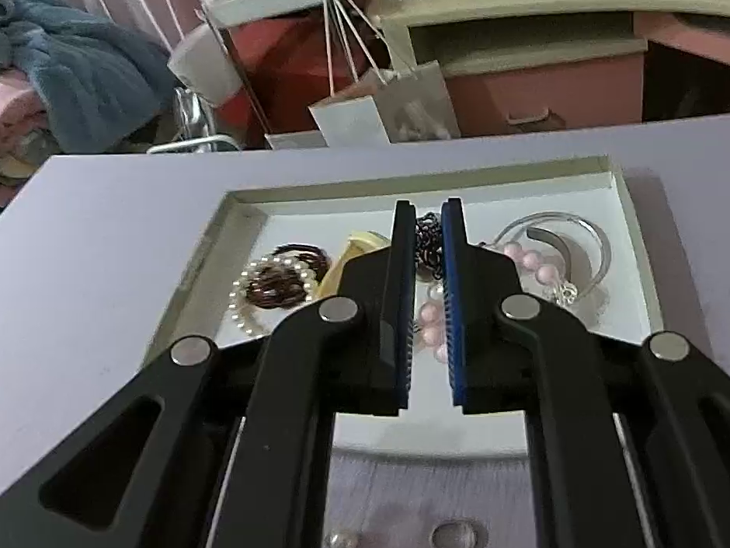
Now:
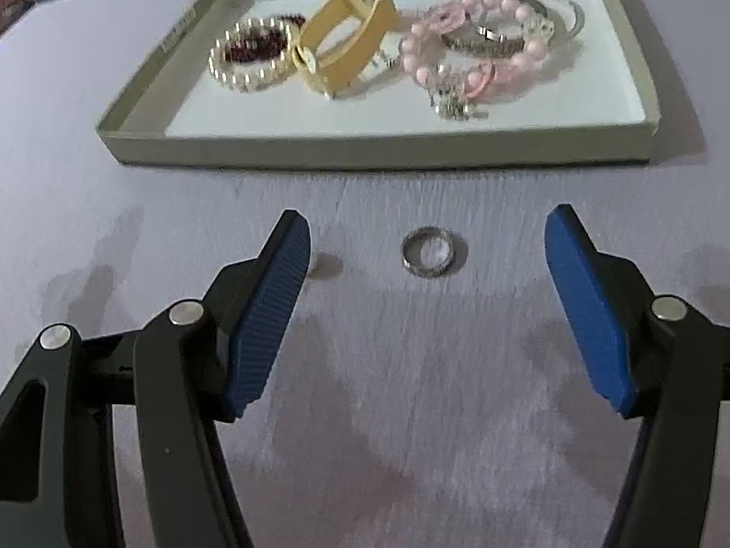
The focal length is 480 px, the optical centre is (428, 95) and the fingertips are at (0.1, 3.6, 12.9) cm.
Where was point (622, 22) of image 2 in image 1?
[647, 270]
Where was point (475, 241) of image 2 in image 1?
[496, 526]
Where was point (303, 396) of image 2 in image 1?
out of view
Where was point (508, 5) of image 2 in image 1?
[530, 263]
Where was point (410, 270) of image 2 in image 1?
out of view
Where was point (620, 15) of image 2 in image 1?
[646, 261]
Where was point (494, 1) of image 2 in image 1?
[515, 257]
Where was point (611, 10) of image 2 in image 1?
[635, 245]
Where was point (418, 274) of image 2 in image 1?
out of view
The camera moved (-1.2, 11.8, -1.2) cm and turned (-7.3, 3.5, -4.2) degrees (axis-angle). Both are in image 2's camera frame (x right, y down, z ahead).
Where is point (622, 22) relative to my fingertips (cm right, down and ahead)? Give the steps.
Match in image 1: (647, 270)
Lens distortion: too large to triangulate
Depth by eye ≈ 25.8 cm
Right of the camera ≈ 11.1 cm
Down from the camera ≈ -4.2 cm
Offset = (right, down, depth) - fingertips = (11.1, -4.2, 25.8) - (0.1, 3.6, 12.9) = (11.0, -7.8, 12.9) cm
Between the fingers? no
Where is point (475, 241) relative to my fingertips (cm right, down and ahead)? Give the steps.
Match in image 1: (496, 526)
Lens distortion: too large to triangulate
Depth by eye ≈ 18.8 cm
Right of the camera ≈ 1.9 cm
Down from the camera ≈ 5.9 cm
Offset = (right, down, depth) - fingertips = (1.9, 5.9, 18.8) - (0.1, 3.6, 12.9) = (1.8, 2.3, 5.9) cm
Between the fingers? no
